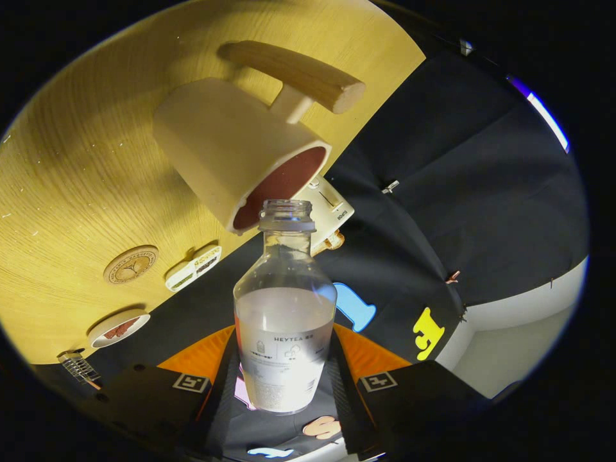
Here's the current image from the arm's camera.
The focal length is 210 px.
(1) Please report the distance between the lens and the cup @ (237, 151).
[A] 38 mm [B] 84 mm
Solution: B
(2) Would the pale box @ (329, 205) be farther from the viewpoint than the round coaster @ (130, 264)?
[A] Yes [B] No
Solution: A
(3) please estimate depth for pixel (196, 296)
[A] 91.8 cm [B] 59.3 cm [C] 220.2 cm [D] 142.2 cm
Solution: B
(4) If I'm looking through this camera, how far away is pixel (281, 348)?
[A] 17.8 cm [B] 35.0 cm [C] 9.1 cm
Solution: C
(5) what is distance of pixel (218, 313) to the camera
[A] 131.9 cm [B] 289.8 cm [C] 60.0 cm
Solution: C
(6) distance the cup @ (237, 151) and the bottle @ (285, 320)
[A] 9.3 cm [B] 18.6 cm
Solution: A
